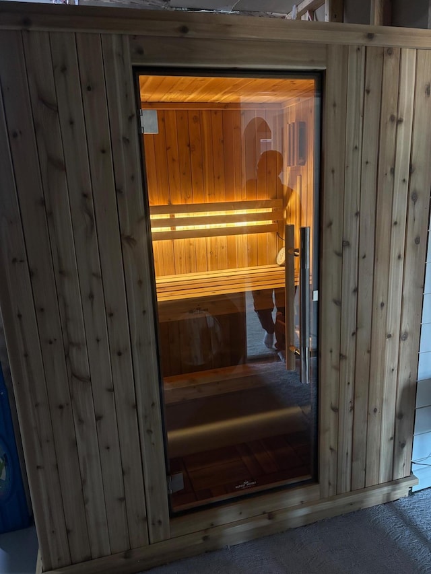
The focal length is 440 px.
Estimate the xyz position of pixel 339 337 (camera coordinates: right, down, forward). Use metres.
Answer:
(0.51, 0.21, 1.83)

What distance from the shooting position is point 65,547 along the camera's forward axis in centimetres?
167

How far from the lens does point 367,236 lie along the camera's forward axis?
176cm

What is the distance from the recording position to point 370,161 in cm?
168

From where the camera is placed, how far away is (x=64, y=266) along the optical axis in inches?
56.8

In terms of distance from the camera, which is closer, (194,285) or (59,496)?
(59,496)

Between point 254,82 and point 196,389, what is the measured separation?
1.35m

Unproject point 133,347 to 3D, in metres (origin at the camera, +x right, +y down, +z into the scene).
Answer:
(-0.29, 0.22, 1.58)

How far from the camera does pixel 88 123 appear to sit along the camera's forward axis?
53.7 inches

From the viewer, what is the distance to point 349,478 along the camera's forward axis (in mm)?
2012

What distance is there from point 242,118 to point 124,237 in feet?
2.74

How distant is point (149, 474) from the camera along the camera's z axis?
67.1 inches

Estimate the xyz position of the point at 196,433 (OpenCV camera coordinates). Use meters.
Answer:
(-0.09, 0.67, 2.01)

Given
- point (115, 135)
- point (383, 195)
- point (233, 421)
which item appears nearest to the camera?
point (115, 135)

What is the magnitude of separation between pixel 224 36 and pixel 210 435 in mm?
1643

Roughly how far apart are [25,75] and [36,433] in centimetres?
116

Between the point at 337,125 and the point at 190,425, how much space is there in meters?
1.40

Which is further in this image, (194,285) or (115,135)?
(194,285)

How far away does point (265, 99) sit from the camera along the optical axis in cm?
183

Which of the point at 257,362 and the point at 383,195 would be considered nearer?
the point at 383,195

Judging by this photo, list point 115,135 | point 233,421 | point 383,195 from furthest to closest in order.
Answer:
point 233,421
point 383,195
point 115,135

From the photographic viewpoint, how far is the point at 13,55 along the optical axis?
1265mm

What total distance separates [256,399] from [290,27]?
1559 mm
